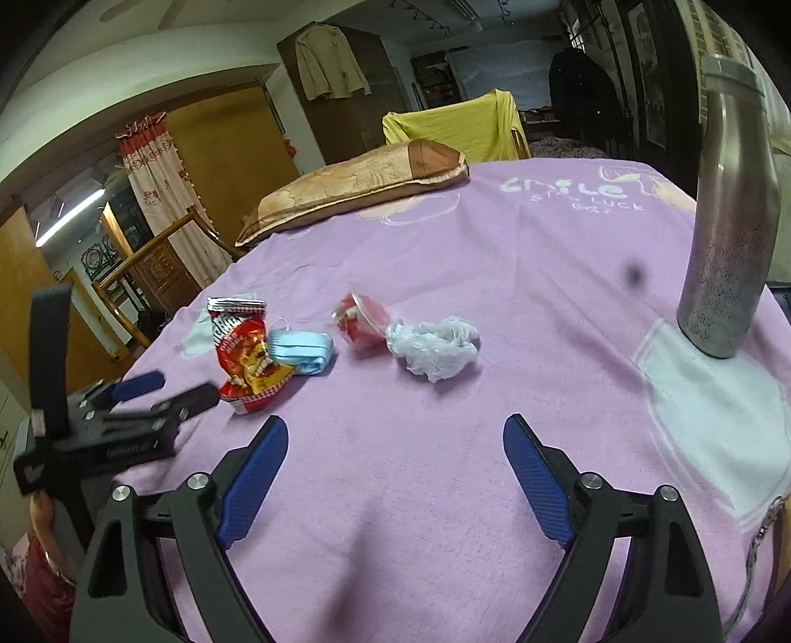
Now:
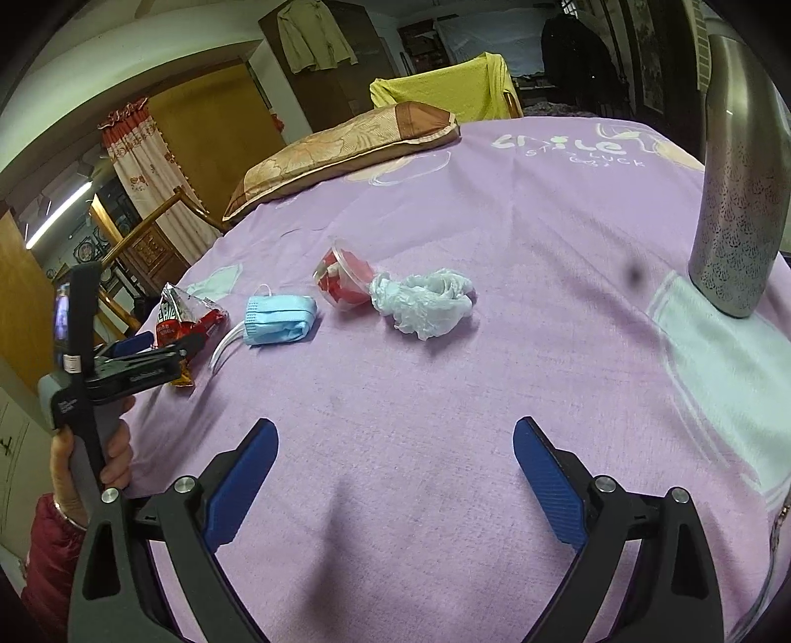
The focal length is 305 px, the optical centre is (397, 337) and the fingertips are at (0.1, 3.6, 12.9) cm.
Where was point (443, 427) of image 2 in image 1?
[448, 458]
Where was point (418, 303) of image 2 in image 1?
[430, 349]
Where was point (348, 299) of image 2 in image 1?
[364, 340]
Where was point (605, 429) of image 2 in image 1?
[590, 462]
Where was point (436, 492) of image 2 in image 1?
[441, 514]
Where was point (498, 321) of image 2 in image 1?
[500, 366]
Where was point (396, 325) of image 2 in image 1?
[408, 366]
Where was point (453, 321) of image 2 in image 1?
[460, 366]
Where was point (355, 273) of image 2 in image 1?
[372, 317]
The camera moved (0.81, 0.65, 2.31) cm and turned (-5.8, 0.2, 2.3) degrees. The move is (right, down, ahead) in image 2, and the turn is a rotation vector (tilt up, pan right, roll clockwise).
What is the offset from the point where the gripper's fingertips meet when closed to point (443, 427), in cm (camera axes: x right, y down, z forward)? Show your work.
Match in image 1: (448, 458)
Lens distortion: small
Corrected for the turn = (448, 458) rotated by (5.8, -0.2, -2.3) degrees = (449, 421)
Disparity in x = 449 - 443 = 6 px, too small to triangulate
Estimated depth ≈ 15.0 cm
Right of the camera ≈ 2.3 cm
Down from the camera ≈ 4.6 cm
Offset = (right, down, depth) - fingertips = (2.3, 4.6, 15.0) - (0.1, 3.6, 12.9) = (2.2, 1.0, 2.1) cm
Between the fingers? no
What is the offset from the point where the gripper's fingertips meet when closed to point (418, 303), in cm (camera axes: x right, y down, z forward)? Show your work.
Match in image 1: (430, 349)
Lens distortion: small
Corrected for the turn = (430, 349) rotated by (5.8, -0.2, -2.3) degrees = (429, 317)
Disparity in y = 317 - 303 = 14 px
Pixels from centre = 317 - 337 = -20 px
Depth = (focal length × move down - pixels from centre × move ahead) / disparity = (305 × 0.65 - (-20) × 2.31) / 14 = (198.25 - (-46.2)) / 14 = 244.45 / 14 = 17.5 cm
Right of the camera = (x - centre x) × depth / focal length = (418 - 397) × 17.5 / 305 = 1.2 cm
Down from the camera = (y - centre y) × depth / focal length = (303 - 337) × 17.5 / 305 = -2.0 cm
Offset = (right, down, depth) - fingertips = (1.2, -2.0, 17.5) - (0.1, 3.6, 12.9) = (1.1, -5.6, 4.6) cm
Between the fingers? no
